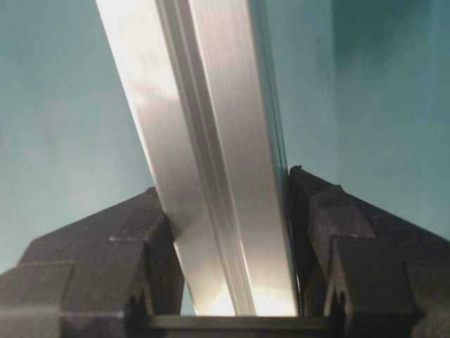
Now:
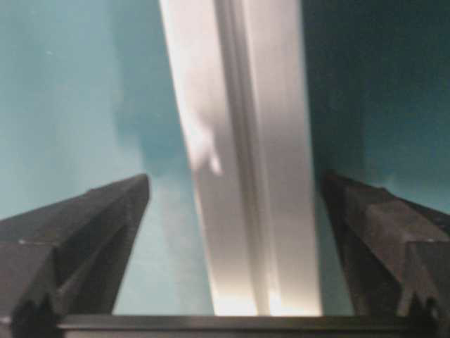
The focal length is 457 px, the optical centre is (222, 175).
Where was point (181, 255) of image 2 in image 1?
hidden
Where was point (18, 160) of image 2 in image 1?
[109, 47]
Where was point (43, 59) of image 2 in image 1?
out of view
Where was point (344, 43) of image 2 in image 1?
out of view
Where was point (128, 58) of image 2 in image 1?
out of view
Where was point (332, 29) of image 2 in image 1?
out of view
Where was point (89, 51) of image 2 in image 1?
out of view
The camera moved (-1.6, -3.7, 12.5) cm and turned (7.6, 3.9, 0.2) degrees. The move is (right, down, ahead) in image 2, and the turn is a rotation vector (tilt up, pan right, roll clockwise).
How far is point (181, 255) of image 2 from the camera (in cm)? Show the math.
Same point in image 1: hidden, so can't triangulate
Estimated depth: about 17.7 cm
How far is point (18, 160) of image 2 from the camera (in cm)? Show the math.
Same point in image 1: (109, 47)
Lens distortion: small
With the camera's turn undone = (109, 47) rotated by (-7.6, -3.9, -0.2) degrees = (79, 109)
Shift in x = 79 - 18 = 61 px
Pixels from centre = 79 - 222 = -143 px
Depth = (focal length * move right - pixels from centre * move ahead) / shift = (457 * (-1.6) - (-143) * 12.5) / 61 = (-731.2 - (-1787.5)) / 61 = 1056.3 / 61 = 17.3 cm
